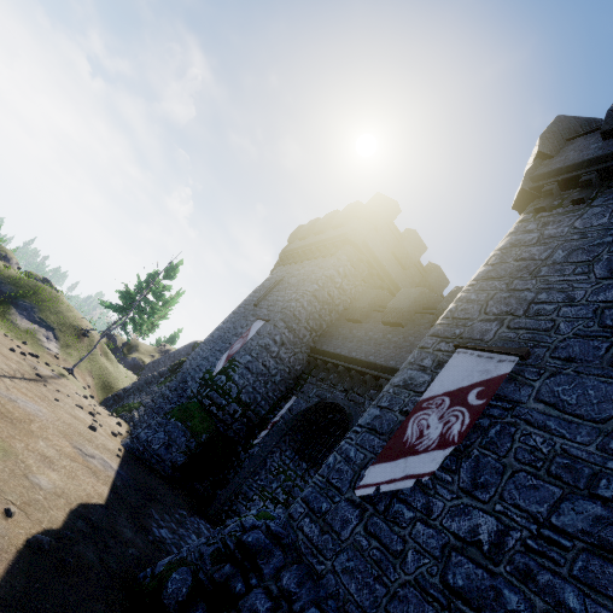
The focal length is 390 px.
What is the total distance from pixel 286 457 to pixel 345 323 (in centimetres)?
690

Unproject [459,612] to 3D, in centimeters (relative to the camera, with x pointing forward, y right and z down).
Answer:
(463, 196, 394)

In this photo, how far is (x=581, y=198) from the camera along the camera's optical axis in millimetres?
9562

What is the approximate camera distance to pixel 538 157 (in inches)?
467

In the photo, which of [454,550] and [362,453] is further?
[362,453]

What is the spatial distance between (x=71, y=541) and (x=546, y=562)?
322 inches

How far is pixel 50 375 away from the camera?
59.5ft

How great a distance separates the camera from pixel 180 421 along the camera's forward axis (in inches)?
646

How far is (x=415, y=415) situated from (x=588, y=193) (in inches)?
284

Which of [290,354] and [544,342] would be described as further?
[290,354]

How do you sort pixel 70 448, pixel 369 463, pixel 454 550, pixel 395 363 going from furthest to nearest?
pixel 395 363
pixel 70 448
pixel 369 463
pixel 454 550

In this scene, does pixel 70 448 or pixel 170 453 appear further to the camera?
pixel 170 453

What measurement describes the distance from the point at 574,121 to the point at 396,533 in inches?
518

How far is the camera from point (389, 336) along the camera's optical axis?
609 inches

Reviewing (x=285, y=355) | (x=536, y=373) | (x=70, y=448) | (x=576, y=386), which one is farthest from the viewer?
(x=285, y=355)

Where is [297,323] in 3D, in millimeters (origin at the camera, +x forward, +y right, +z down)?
(19387, -420, 944)

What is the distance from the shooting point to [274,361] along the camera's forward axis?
62.0ft

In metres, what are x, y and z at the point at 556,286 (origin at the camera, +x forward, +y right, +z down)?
(7.99, 5.29, -0.40)

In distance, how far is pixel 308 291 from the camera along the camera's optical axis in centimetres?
1979

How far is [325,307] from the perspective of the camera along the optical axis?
2003 cm

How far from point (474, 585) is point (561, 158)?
11408 mm

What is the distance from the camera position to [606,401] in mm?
5457

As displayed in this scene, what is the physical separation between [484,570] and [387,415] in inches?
149
